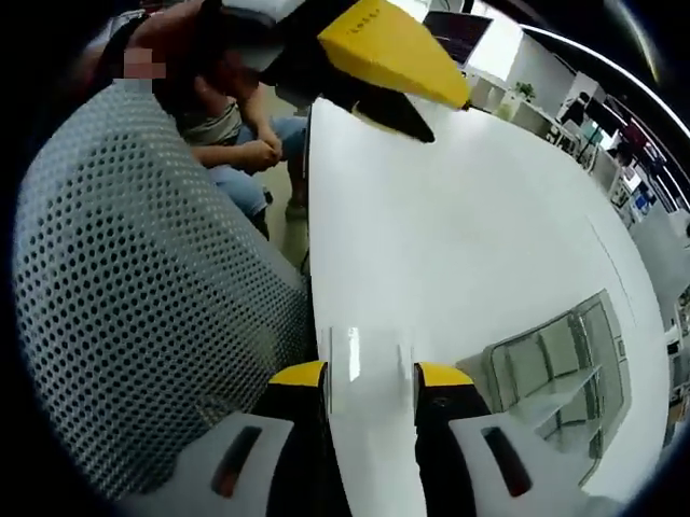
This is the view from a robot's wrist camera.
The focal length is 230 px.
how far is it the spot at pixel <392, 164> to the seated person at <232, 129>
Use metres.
0.55 metres
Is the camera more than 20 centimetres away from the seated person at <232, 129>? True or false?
True.
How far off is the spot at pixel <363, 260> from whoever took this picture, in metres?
The spot at pixel <363, 260> sits about 0.18 metres away.
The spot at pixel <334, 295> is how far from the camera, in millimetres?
About 158 millimetres from the camera.
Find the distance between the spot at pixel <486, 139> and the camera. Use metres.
Around 0.39 metres.
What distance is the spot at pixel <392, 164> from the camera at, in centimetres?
The camera is 26 centimetres from the spot at pixel <392, 164>.
